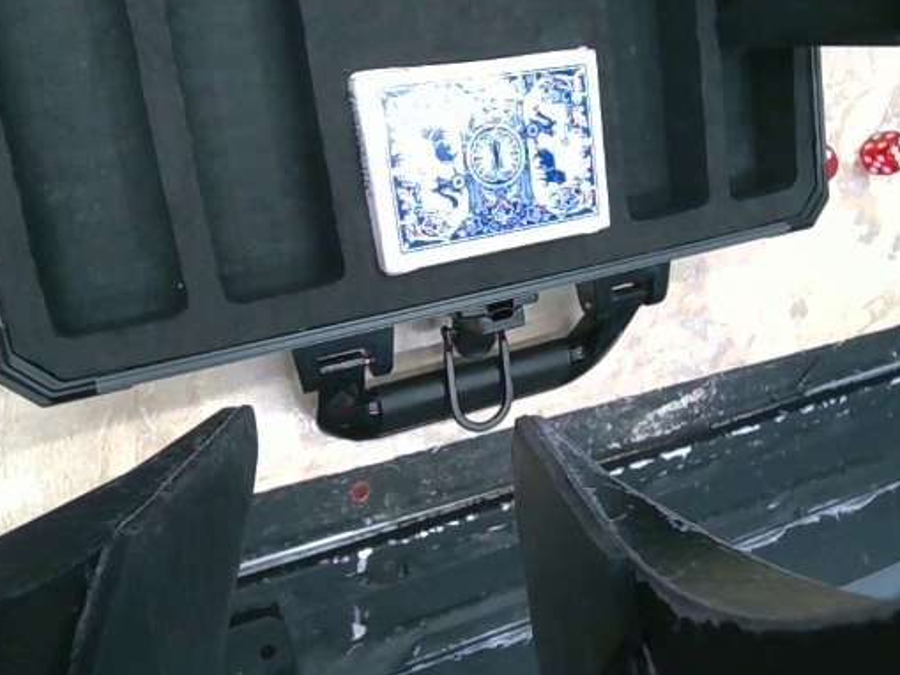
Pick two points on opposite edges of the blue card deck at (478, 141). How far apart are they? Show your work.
True size: about 6.5 cm
Opposite edges: (471, 62), (490, 252)
Apparent size = sqrt((490 - 471)^2 + (252 - 62)^2) = 191 px
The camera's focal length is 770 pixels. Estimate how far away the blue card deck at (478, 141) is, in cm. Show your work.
Depth = focal length * true size / apparent size = 770 * 6.5 / 191 = 26.2 cm
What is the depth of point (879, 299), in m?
0.432
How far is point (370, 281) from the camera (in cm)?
26.1
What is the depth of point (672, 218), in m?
0.311
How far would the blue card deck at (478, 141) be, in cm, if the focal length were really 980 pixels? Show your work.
Depth = focal length * true size / apparent size = 980 * 6.5 / 191 = 33.4 cm
